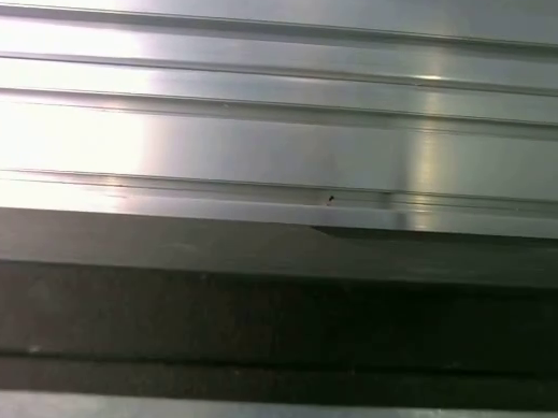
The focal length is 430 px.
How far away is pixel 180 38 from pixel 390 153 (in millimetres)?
122

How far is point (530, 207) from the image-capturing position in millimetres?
227

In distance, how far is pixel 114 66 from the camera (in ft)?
0.704

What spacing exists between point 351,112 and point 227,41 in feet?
0.235

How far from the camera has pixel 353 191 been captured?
225 millimetres

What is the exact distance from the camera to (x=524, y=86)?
0.718 ft

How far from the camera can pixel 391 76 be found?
0.713ft

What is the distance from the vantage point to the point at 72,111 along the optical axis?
0.714ft

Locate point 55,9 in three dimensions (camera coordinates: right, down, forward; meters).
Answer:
(-0.109, -0.097, 0.207)

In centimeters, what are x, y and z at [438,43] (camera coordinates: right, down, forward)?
(8.1, -8.4, 21.5)

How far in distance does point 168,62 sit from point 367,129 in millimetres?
107

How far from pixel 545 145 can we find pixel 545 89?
29 mm

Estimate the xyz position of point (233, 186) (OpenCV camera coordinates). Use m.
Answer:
(-0.024, -0.012, 0.224)

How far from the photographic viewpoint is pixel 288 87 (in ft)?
0.715

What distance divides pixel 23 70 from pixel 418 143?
0.205 m

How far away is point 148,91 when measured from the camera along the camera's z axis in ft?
0.712

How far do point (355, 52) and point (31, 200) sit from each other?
0.598 feet

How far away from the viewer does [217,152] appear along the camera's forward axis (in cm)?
22.2
